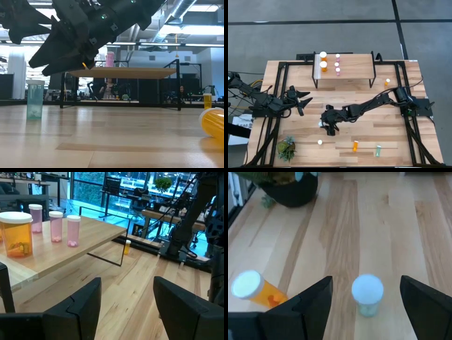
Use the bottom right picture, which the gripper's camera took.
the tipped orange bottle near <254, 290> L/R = left
